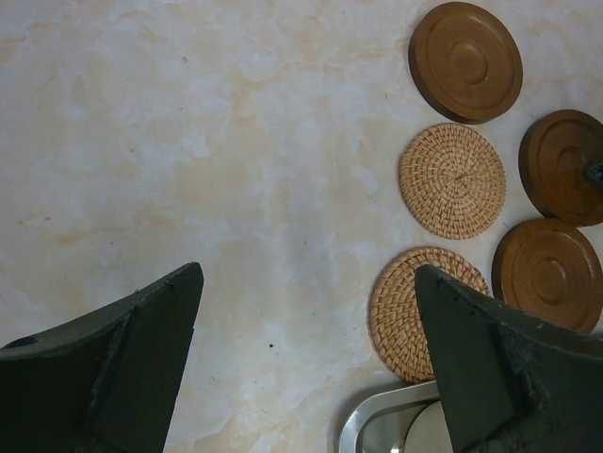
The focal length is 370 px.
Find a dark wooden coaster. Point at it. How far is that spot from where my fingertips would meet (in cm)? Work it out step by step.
Where the fingertips would meet: pixel (308, 274), depth ≈ 14.9 cm
Dark wooden coaster: pixel (562, 143), depth ≈ 32.9 cm
Forward = object depth - fingertip depth = 32.9 - 14.9 = 18.0 cm
Right of the fingertips ≈ 23.0 cm
Down from the fingertips ≈ -9.4 cm
Total distance = sqrt(forward^2 + right^2 + down^2) = sqrt(18.0^2 + 23.0^2 + (-9.4)^2) = 30.7 cm
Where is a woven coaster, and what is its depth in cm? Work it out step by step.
Pixel: (450, 172)
Edges: (413, 141), (493, 221)
Apparent span = sqrt((493 - 413)^2 + (221 - 141)^2) = 113 px
Actual span ≈ 9.5 cm
Distance from the camera = focal length * actual span / apparent span = 370 * 9.5 / 113 = 31.1 cm
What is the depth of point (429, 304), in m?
0.131
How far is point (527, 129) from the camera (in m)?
0.335
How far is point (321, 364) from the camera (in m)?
0.261
